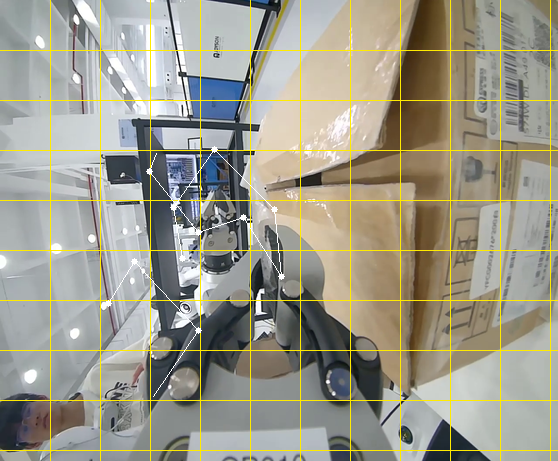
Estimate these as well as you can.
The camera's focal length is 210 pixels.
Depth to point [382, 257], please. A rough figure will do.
11cm
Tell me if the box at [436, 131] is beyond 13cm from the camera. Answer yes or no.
no
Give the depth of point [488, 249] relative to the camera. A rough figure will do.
10cm
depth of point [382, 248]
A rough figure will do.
11cm
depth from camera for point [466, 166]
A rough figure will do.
9cm
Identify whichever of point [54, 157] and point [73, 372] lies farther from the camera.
point [73, 372]
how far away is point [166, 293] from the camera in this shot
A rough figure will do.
77cm
